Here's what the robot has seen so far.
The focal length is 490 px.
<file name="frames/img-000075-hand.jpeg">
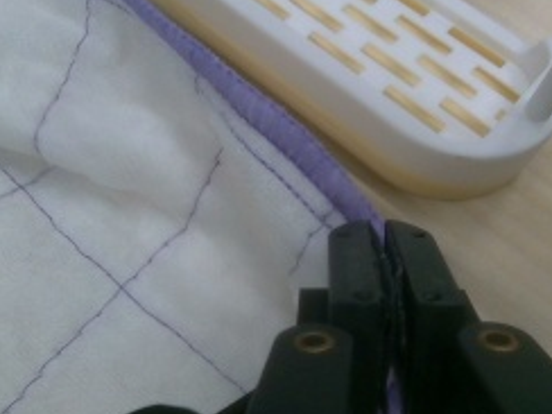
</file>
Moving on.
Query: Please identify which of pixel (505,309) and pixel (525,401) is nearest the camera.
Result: Pixel (525,401).
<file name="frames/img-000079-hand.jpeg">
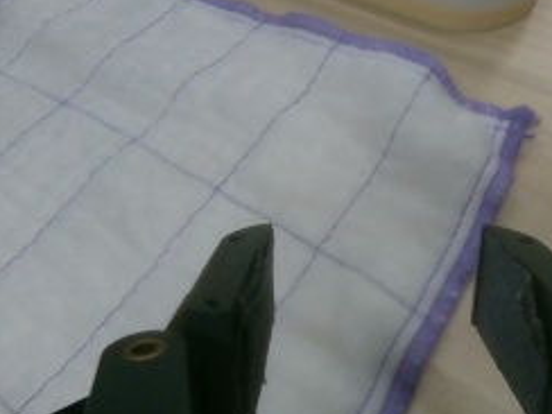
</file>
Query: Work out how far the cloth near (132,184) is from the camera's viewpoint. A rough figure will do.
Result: Approximately 0.19 m.
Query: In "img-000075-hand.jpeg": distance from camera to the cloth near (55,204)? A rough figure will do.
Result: Approximately 0.14 m.
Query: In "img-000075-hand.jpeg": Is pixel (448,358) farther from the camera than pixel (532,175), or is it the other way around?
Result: Pixel (532,175).
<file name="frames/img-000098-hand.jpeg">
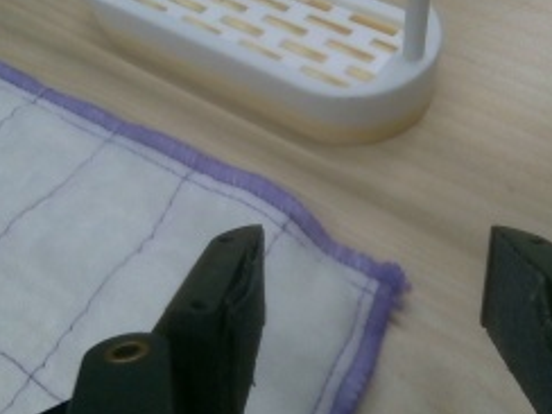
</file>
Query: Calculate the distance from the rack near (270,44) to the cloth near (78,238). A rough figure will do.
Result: Approximately 0.10 m.
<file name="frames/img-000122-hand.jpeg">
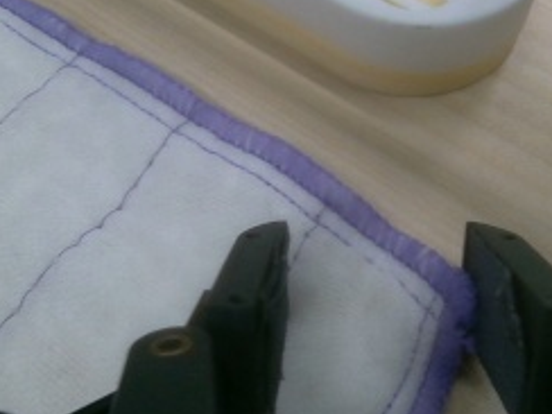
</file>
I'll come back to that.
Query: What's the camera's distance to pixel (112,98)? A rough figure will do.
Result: Approximately 0.14 m.
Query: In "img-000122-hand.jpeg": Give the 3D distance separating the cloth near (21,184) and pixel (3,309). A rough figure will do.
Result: Approximately 0.03 m.
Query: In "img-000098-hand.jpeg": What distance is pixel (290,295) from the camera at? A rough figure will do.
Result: Approximately 0.16 m.
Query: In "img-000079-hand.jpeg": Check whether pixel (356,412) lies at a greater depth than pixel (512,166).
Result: No.
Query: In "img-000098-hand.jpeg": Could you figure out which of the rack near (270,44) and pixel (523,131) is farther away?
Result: The rack near (270,44).
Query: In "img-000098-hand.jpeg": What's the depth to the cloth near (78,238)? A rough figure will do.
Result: Approximately 0.18 m.
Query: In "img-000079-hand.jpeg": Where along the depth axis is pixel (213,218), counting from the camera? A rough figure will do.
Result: Approximately 0.18 m.
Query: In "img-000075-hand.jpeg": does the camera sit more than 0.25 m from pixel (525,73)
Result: No.
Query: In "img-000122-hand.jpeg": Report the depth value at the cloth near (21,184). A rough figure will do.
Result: Approximately 0.14 m.
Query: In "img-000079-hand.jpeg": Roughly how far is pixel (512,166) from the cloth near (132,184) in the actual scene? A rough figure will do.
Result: Approximately 0.14 m.
